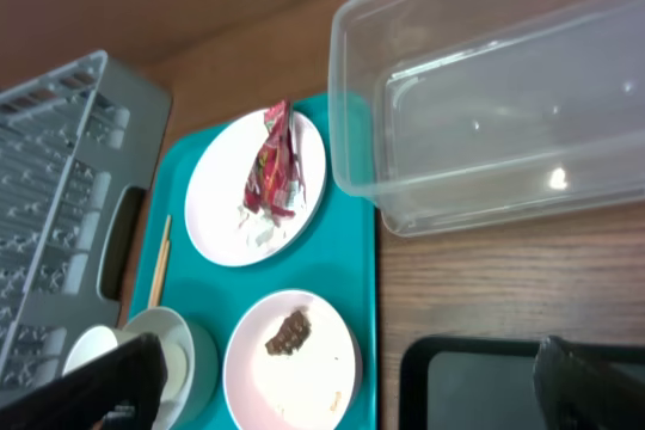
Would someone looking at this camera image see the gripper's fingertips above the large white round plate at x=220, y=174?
No.

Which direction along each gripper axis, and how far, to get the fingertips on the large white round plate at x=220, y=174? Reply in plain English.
In the end effector's frame, the offset from the fingertips to the large white round plate at x=220, y=174 is 154 mm to the left, 78 mm down and 364 mm forward.

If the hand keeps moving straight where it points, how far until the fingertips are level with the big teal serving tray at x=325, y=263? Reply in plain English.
Depth-wise, along the approach, the big teal serving tray lies in front of the fingers by 248 mm.

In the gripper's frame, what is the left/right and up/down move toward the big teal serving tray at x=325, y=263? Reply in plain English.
Aligning the claw with the big teal serving tray at x=325, y=263 in the gripper frame takes 23 mm to the left and 128 mm down.

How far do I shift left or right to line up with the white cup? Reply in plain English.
The side offset from the fingertips to the white cup works out to 216 mm to the left.

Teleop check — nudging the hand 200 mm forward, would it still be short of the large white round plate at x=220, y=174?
yes

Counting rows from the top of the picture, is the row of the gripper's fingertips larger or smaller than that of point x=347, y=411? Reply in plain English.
The row number is smaller for the gripper's fingertips.

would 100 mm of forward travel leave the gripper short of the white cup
yes

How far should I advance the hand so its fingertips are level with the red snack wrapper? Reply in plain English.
In the pointing direction, the distance still to close between the jaws and the red snack wrapper is 301 mm.

